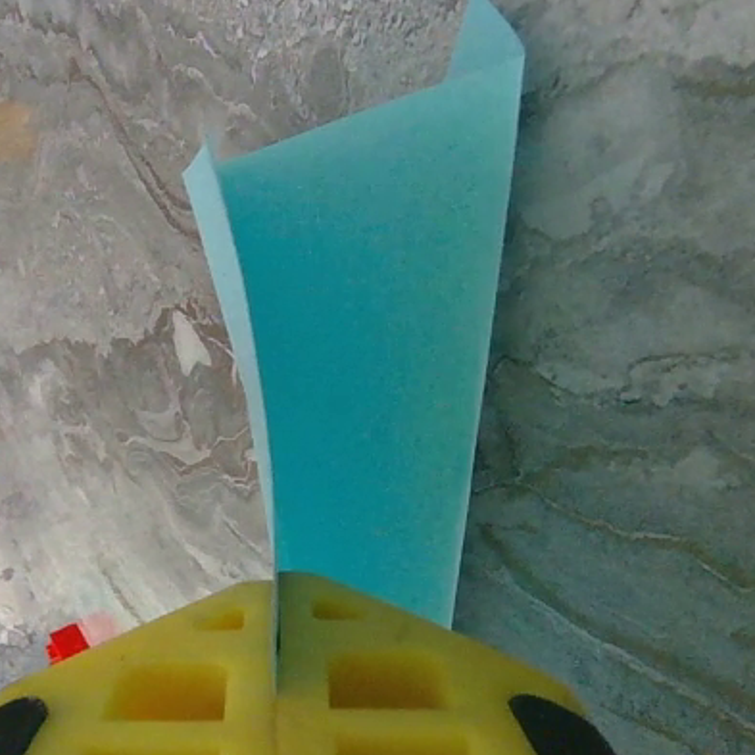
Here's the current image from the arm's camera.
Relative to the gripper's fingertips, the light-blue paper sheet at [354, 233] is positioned 0.01 m right, 0.04 m up and 0.03 m forward.
